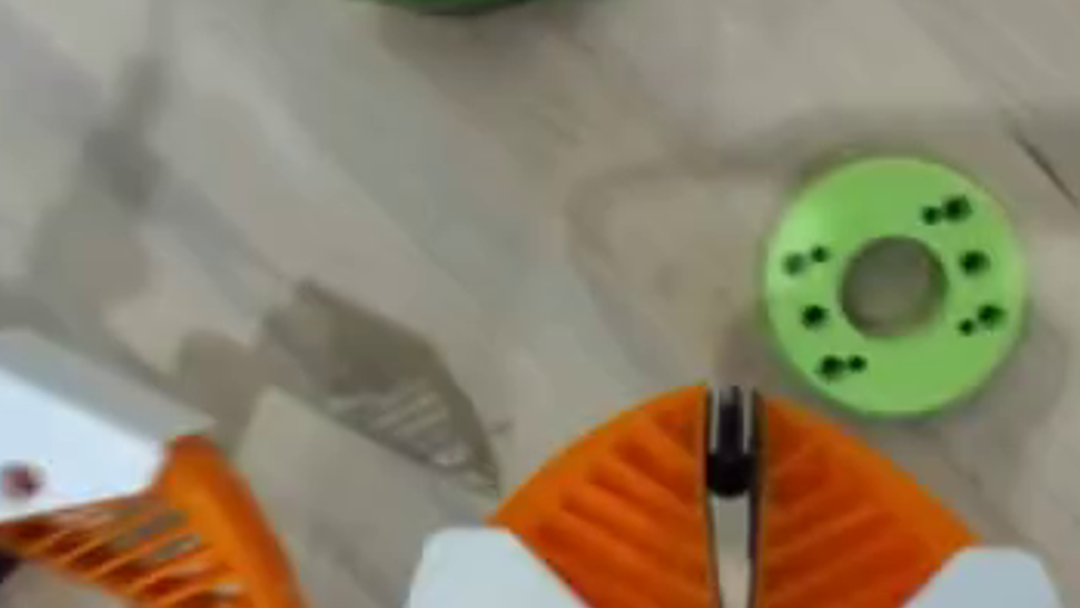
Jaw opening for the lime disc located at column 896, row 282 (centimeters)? 8.8
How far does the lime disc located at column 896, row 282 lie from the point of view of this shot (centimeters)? 40.4
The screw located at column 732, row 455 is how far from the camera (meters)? 0.181
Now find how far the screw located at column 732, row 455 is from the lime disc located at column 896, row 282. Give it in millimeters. 237
